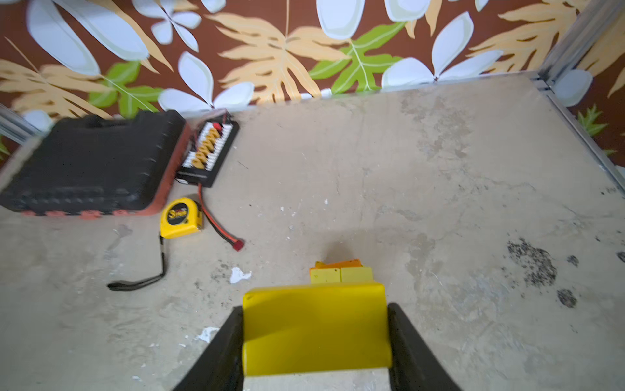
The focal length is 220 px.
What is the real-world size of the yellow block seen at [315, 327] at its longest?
About 2.2 inches.
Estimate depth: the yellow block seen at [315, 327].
Around 3.4 inches.
